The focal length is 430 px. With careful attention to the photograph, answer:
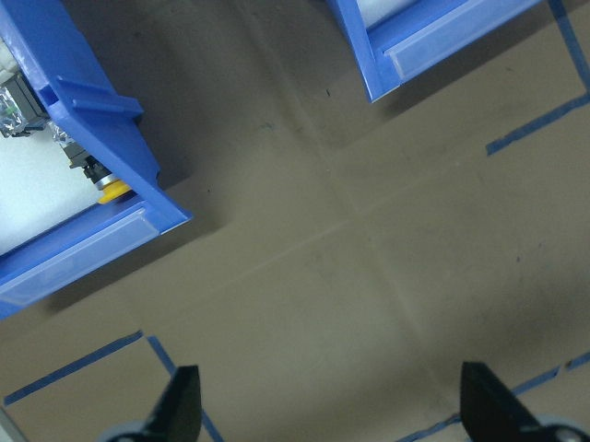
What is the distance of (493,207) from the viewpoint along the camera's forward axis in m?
0.403

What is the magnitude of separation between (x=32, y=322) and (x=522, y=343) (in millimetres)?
500

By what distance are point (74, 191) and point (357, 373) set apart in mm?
330

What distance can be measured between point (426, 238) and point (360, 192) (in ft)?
0.256

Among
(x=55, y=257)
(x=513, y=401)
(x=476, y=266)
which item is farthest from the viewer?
(x=476, y=266)

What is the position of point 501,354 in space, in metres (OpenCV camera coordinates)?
(0.206, 0.137, 0.433)

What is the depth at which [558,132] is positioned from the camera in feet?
1.270

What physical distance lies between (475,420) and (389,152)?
0.957ft

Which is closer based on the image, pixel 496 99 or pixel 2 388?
pixel 496 99

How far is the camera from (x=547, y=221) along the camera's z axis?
15.91 inches

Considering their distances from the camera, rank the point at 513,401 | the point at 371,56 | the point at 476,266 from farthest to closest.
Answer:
the point at 476,266
the point at 371,56
the point at 513,401

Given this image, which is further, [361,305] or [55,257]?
[361,305]

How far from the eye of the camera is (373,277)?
1.376 ft

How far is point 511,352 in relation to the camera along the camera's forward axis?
1.418 feet

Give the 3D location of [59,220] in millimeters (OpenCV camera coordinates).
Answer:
(-226, 0, 402)

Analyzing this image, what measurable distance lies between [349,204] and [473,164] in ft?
0.392

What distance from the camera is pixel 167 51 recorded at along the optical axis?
38.1 centimetres

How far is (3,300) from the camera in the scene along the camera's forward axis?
36.5 cm

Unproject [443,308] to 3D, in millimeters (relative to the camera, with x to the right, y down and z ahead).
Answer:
(144, 88, 424)

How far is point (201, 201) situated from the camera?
40.8cm

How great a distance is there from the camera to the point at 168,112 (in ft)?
1.286

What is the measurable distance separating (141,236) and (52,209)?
4.28 inches

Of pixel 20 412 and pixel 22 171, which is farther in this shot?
pixel 20 412
